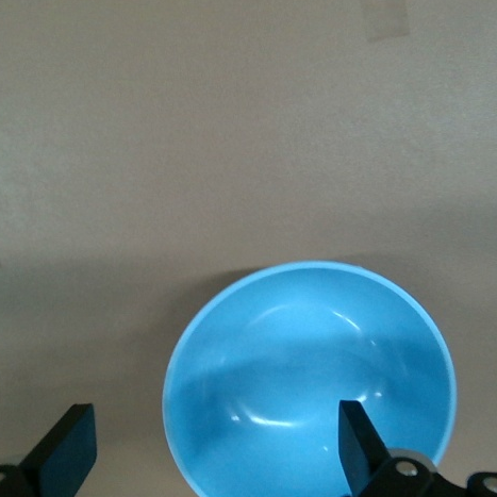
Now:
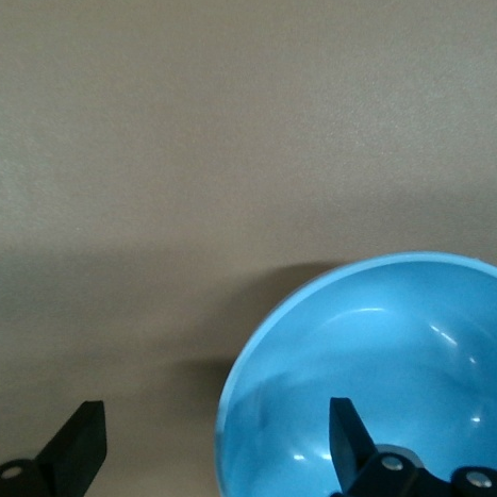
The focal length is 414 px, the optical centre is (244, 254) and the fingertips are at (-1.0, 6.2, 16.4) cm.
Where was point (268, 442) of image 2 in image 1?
[217, 413]
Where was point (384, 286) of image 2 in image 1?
[301, 286]
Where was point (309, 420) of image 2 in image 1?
[250, 396]
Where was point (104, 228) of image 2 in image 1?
[89, 238]
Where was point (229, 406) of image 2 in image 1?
[174, 386]
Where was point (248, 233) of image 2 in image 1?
[202, 243]
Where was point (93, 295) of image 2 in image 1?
[79, 292]
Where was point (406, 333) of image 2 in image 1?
[322, 323]
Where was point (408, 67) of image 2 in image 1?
[331, 112]
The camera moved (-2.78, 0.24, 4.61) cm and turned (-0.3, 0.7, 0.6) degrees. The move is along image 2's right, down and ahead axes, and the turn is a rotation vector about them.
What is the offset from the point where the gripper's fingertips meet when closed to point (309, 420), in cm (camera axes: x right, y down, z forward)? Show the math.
In image 1: (250, 396)
Lens distortion: small
With the camera's turn undone = (250, 396) rotated by (0.3, -0.7, -0.6) degrees = (246, 394)
Disparity in x = 246 − 309 = -63 px
Pixels from centre = 246 − 244 = 2 px
Depth = (focal length × move right − pixels from centre × move ahead) ÷ disparity = (414 × (-2.78) − 2 × 4.61) ÷ (-63) = (-1150.92 − 9.22) ÷ (-63) = -1160.14 ÷ (-63) = 18.4 cm
Right of the camera = (x − centre x) × depth ÷ focal length = (309 − 244) × 18.4 ÷ 414 = 2.9 cm
Down from the camera = (y − centre y) × depth ÷ focal length = (420 − 254) × 18.4 ÷ 414 = 7.4 cm
Offset = (right, down, depth) − fingertips = (2.9, 7.4, 18.4) − (-1.0, 6.2, 16.4) = (3.9, 1.2, 2.0) cm
Between the fingers? no
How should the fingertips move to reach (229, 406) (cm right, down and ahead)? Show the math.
In image 1: (174, 386)
Lens distortion: small
With the camera's turn undone = (174, 386) rotated by (0.3, -0.7, -0.6) degrees = (170, 385)
Disparity in x = 170 − 229 = -59 px
Pixels from centre = 170 − 244 = -74 px
Depth = (focal length × move right − pixels from centre × move ahead) ÷ disparity = (414 × (-2.78) − (-74) × 4.61) ÷ (-59) = (-1150.92 − (-341.14)) ÷ (-59) = -809.78 ÷ (-59) = 13.7 cm
Right of the camera = (x − centre x) × depth ÷ focal length = (229 − 244) × 13.7 ÷ 414 = -0.5 cm
Down from the camera = (y − centre y) × depth ÷ focal length = (406 − 254) × 13.7 ÷ 414 = 5.0 cm
Offset = (right, down, depth) − fingertips = (-0.5, 5.0, 13.7) − (-1.0, 6.2, 16.4) = (0.5, -1.2, -2.7) cm
Between the fingers? maybe
